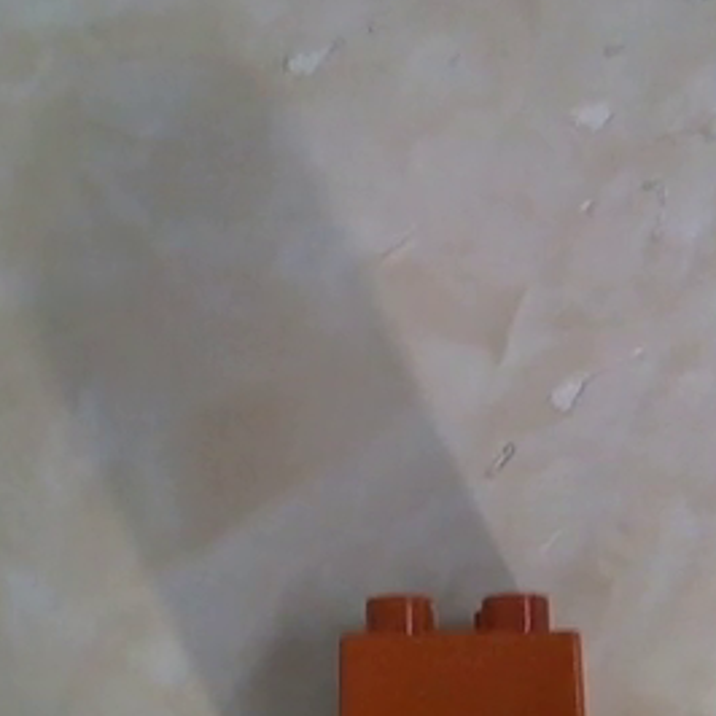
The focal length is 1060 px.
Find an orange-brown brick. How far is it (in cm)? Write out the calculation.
Pixel: (445, 711)
Edge pixels: (341, 694), (583, 689)
Size in pixels = √((583 − 341)² + (694 − 689)²) = 242 px
Physical size ≈ 3.1 cm
Distance = focal length × physical size ÷ size in pixels = 1060 × 3.1 ÷ 242 = 13.6 cm
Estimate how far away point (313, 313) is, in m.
0.184
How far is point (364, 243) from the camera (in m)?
0.189
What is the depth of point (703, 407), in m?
0.180
